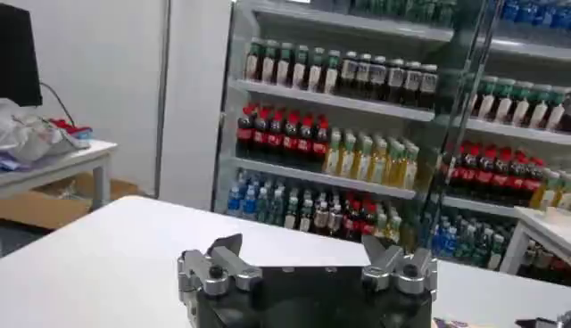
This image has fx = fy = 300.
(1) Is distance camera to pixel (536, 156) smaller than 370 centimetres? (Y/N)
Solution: Y
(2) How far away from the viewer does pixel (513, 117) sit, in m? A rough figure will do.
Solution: 1.30 metres
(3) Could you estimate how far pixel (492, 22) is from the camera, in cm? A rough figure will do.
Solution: 109 centimetres
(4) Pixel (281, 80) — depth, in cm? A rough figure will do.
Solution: 134 centimetres
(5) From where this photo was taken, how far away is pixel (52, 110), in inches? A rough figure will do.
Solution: 82 inches
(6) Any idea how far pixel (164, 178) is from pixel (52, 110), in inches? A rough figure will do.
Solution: 37 inches
